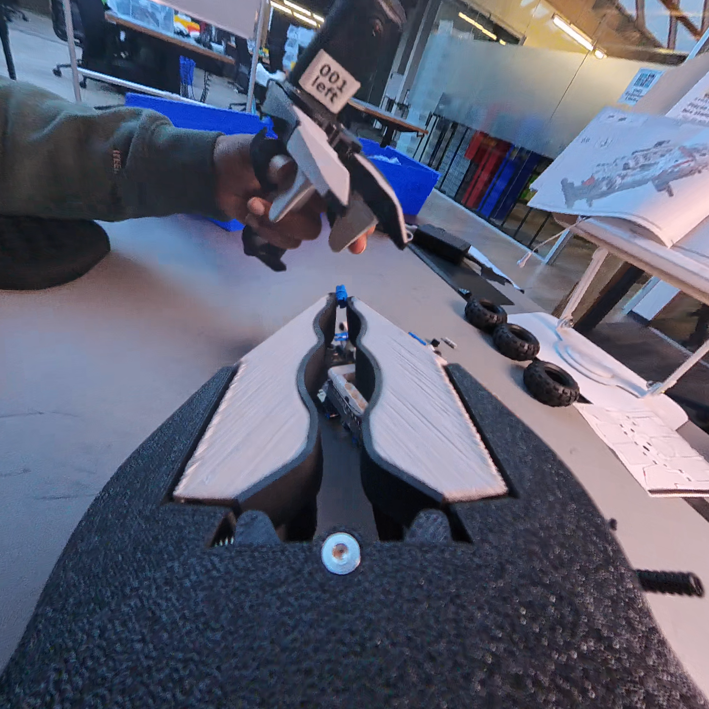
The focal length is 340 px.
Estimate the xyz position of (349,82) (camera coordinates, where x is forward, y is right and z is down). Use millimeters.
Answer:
(249, -4, -211)

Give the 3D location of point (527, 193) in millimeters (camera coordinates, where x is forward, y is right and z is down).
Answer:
(4377, 2239, -2125)

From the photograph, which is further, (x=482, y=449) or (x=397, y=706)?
(x=482, y=449)

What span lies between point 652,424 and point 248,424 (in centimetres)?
49.0

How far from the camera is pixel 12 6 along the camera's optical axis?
12.971 ft

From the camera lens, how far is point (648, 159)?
38.4 centimetres

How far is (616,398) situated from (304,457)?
0.488 meters

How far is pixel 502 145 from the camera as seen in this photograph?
439.9 cm

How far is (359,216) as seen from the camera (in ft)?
0.758

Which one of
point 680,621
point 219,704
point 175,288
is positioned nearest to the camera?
point 219,704

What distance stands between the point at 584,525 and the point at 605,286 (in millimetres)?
2721

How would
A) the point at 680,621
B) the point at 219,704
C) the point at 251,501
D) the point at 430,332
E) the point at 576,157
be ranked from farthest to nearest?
the point at 576,157 > the point at 430,332 > the point at 680,621 > the point at 251,501 > the point at 219,704

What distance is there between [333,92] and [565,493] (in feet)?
0.999

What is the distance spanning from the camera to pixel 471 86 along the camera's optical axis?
452.4 cm

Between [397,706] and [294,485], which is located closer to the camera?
[397,706]

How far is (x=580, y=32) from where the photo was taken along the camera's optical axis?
3.463m

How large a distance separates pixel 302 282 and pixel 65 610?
0.375 m

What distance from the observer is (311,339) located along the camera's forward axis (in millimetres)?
106

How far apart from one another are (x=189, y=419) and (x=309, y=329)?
0.150 ft

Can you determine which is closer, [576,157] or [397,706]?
[397,706]

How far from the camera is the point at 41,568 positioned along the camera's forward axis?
14.9 cm

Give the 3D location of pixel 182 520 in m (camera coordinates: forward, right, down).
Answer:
(0.061, -0.030, 0.029)

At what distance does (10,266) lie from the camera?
0.248 m
